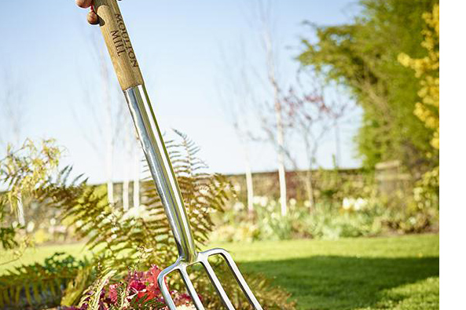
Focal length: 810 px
Query: Along its longest axis, how long is the metal fork shaft seen at 162,169? Use m.
Result: 0.3 meters.
Query: depth of the garden fork seen at 168,176
Use m.
Result: 1.3 meters.
Query: Would the metal fork shaft seen at 162,169 go between two walls 0.02 meters apart? Reply YES or NO.
Result: NO.
Query: Depth to the metal fork shaft seen at 162,169, please. Use m.
Result: 1.3 meters.
